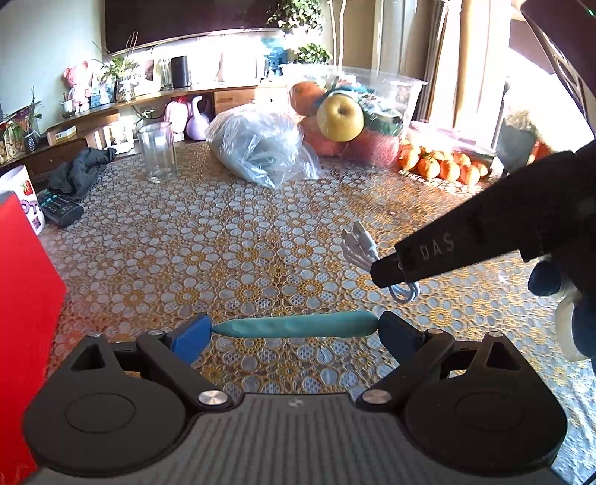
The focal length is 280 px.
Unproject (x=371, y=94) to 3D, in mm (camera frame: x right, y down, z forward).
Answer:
(138, -277, 436)

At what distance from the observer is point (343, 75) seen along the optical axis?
435 millimetres

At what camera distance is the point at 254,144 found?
1.022ft

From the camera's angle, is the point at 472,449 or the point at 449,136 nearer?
the point at 472,449

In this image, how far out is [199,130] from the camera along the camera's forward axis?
1421mm

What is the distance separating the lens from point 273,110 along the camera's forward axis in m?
0.364

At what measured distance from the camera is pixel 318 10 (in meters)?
1.107

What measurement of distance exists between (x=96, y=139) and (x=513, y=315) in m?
2.003

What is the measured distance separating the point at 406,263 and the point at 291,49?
70.16 inches

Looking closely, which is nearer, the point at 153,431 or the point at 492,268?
the point at 153,431

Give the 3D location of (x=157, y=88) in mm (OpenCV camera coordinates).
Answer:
(-876, -1008, 1397)

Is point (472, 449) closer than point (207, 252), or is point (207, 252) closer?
point (472, 449)

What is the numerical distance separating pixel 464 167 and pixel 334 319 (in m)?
0.396

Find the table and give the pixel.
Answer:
(223, 238)

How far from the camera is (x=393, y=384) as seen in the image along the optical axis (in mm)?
63

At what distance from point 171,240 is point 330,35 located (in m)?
1.608

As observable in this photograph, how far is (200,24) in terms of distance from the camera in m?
1.186

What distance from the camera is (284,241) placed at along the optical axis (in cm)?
26.4

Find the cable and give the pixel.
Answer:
(363,247)

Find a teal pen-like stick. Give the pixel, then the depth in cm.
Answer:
(295, 325), 14.2 cm
